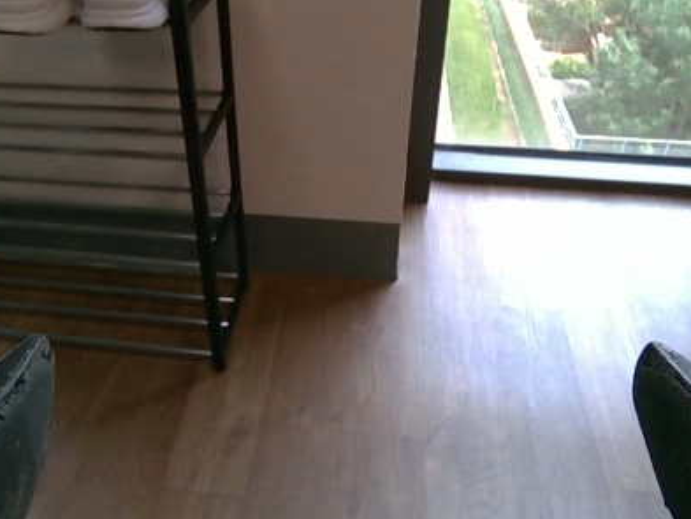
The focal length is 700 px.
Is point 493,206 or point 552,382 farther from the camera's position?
point 493,206

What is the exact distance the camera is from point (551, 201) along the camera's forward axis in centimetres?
137.2

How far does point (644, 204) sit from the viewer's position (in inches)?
54.25

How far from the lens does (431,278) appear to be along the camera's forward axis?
1.18m

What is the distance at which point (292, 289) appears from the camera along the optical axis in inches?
45.18

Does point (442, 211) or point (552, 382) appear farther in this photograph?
point (442, 211)

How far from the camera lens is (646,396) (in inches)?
4.06

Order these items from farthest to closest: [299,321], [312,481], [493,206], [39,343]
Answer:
[493,206] → [299,321] → [312,481] → [39,343]

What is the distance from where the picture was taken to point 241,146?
0.96 m

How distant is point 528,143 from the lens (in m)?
1.35

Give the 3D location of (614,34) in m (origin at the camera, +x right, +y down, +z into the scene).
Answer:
(0.461, -0.388, 1.212)

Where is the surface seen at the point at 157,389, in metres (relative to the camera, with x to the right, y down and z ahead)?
(-0.262, 0.181, 0.973)

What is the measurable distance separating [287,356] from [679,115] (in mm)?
836

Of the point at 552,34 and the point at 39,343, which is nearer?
the point at 39,343

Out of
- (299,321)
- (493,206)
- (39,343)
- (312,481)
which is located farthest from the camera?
(493,206)

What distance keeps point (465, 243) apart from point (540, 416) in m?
0.38

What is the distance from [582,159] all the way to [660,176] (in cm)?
14.1

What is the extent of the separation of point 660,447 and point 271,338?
979mm

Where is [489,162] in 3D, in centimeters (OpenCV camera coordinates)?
(27.7, -18.9, 137.4)

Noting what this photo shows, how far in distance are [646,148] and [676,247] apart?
19.4 centimetres

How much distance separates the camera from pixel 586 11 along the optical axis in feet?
3.90

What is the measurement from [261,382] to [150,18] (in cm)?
52.5

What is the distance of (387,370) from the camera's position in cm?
102.1
